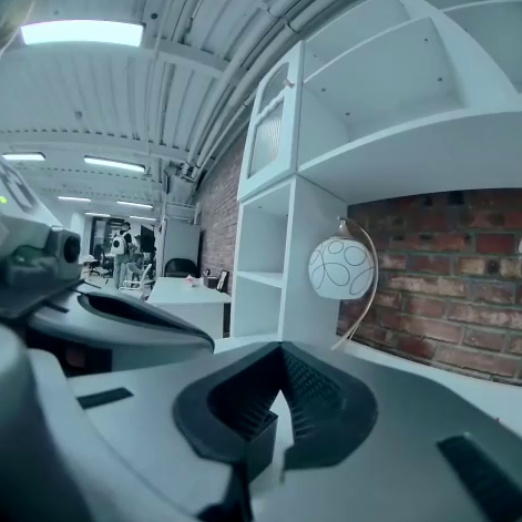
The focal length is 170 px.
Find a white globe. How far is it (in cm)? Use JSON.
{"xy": [341, 266], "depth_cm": 27.8}
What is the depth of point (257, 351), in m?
0.092
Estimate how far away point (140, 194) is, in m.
3.592
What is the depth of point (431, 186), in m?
0.291
